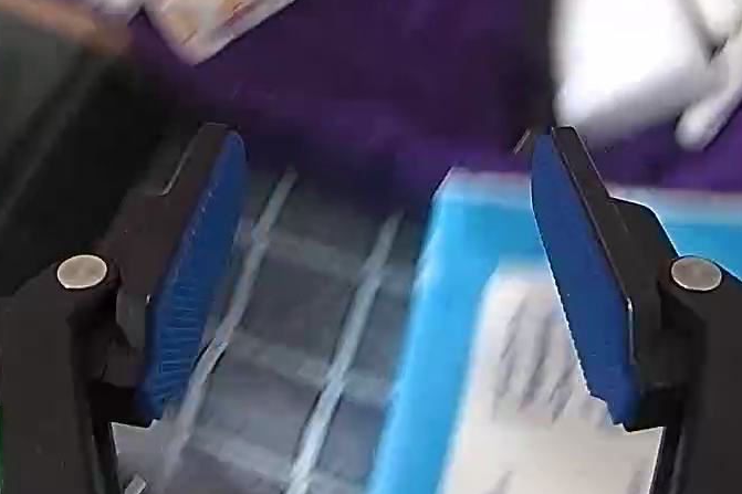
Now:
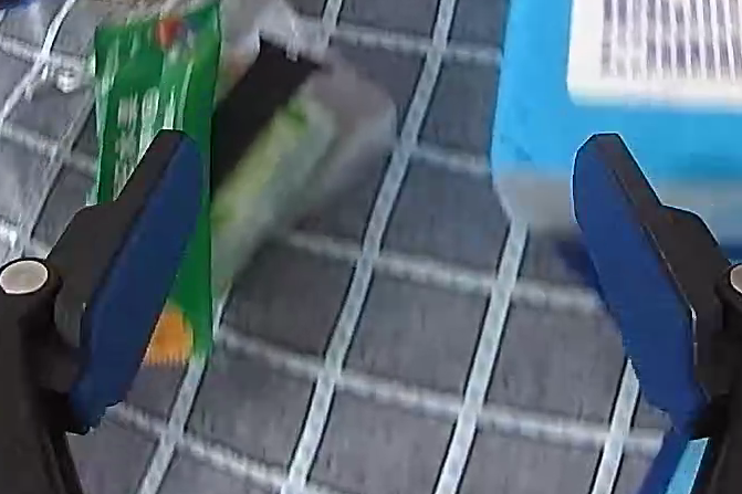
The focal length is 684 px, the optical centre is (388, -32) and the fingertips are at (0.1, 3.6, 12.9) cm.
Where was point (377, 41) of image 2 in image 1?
[235, 459]
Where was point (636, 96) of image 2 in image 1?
out of view
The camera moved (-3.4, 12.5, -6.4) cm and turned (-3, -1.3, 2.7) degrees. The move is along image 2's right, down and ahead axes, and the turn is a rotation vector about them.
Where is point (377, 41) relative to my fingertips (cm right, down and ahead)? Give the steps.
Match in image 1: (235, 459)
Lens distortion: too large to triangulate
Depth by eye ≈ 24.9 cm
Right of the camera = (x - centre x) × depth / focal length = (377 - 388) × 24.9 / 684 = -0.4 cm
Down from the camera = (y - centre y) × depth / focal length = (41 - (-32)) × 24.9 / 684 = 2.7 cm
From the fingertips = (right, down, depth) - fingertips = (-0.4, 2.7, 24.9) - (0.1, 3.6, 12.9) = (-0.5, -0.9, 12.0) cm
Between the fingers? no
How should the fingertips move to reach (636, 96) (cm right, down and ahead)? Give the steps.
Match in image 1: out of view, so can't triangulate
Depth by eye ≈ 15.7 cm
Right of the camera ≈ 6.0 cm
Down from the camera ≈ 3.1 cm
From the fingertips = (right, down, depth) - fingertips = (6.0, 3.1, 15.7) - (0.1, 3.6, 12.9) = (5.9, -0.5, 2.8) cm
Between the fingers? no
